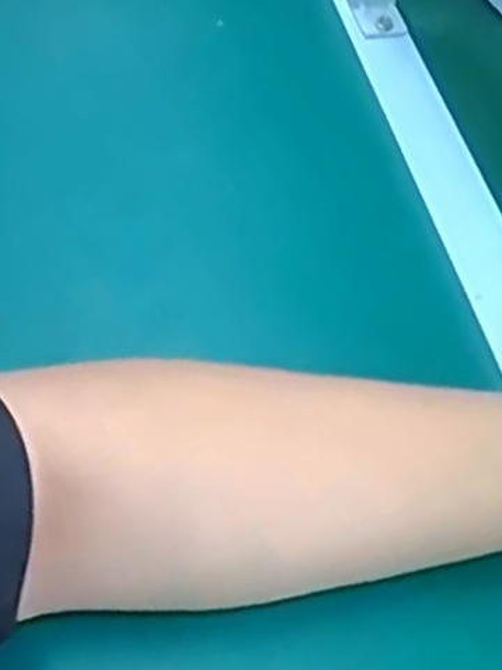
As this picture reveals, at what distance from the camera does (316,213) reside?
0.707 metres

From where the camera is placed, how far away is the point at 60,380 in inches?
15.01

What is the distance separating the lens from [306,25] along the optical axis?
0.639 metres

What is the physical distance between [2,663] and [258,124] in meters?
0.416

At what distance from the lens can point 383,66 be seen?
24.77 inches

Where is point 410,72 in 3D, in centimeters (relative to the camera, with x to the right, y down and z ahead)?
(9.9, -16.4, 62.3)

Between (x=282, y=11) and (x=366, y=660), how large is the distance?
41.6 cm

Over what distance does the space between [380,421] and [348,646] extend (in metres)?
0.090

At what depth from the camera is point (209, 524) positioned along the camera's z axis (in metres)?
0.370

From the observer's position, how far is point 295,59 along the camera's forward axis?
648 mm

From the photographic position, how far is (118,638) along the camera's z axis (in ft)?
1.287

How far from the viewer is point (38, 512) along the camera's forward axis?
347 mm

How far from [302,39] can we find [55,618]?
15.89 inches

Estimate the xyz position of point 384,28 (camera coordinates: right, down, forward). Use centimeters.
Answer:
(8.6, -19.7, 64.1)

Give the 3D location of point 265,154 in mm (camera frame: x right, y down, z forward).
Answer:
(10, -125, 695)

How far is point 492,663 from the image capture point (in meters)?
0.392
